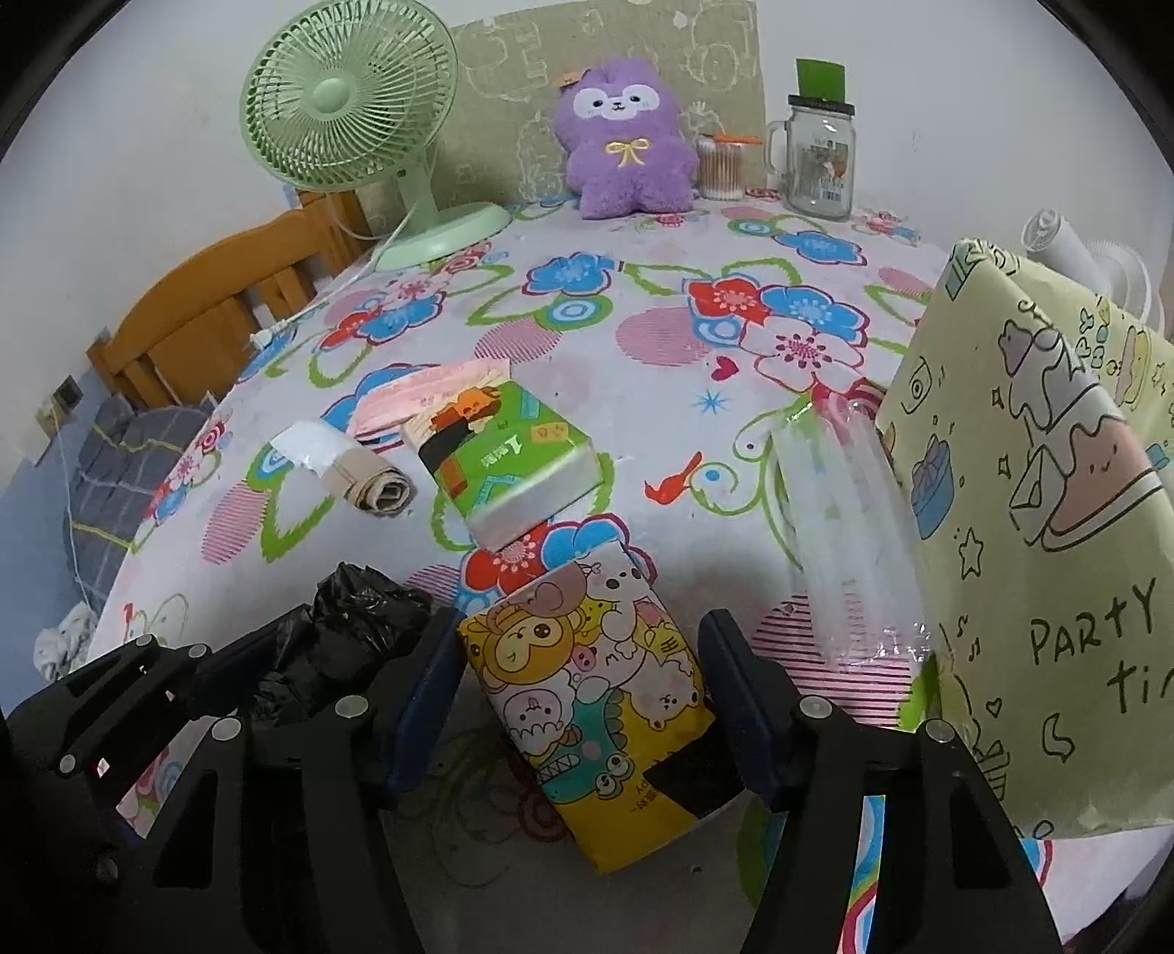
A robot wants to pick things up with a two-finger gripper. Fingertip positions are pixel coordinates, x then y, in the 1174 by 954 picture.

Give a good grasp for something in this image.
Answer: [[404, 506], [608, 434]]

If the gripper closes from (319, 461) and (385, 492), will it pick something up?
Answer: No

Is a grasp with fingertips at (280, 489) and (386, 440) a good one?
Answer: Yes

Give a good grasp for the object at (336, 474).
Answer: [[310, 508], [378, 437]]

